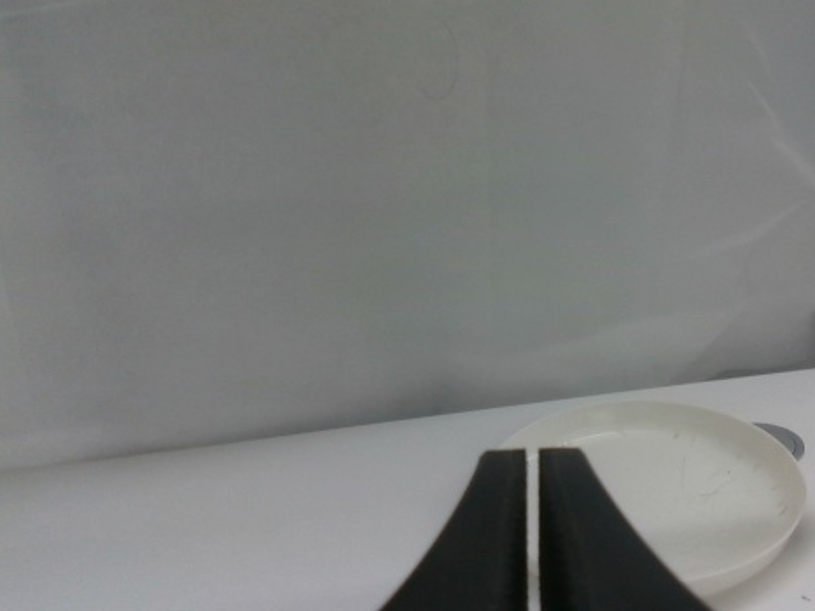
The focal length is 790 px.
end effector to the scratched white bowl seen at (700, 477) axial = 0.32 metres.
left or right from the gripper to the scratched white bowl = Right.
